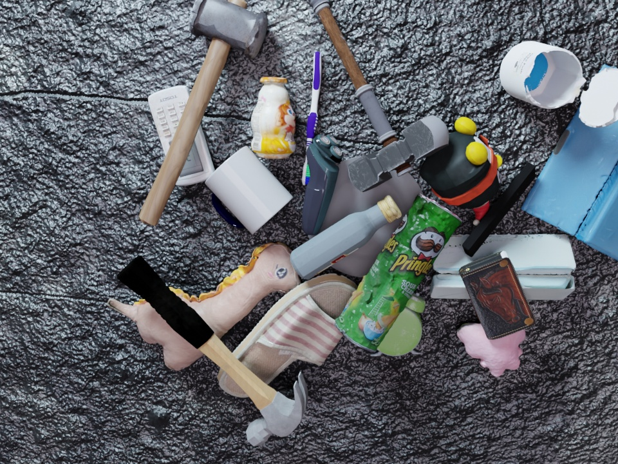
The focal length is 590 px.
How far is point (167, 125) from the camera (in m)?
0.833
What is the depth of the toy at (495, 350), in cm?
87.2
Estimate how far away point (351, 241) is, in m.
0.802
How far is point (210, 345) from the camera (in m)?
0.810
